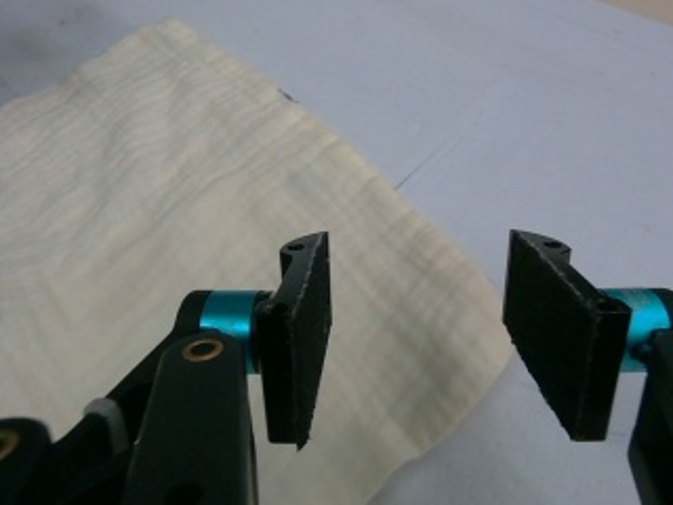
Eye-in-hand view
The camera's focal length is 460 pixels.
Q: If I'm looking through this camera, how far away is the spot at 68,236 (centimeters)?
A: 21.5 cm
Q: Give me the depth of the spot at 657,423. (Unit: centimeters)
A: 6.3 cm
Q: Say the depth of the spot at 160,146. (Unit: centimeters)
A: 23.7 cm
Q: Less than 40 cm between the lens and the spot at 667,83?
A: Yep
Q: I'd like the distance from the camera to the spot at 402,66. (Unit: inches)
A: 9.4 in
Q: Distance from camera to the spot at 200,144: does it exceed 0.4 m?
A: Nope
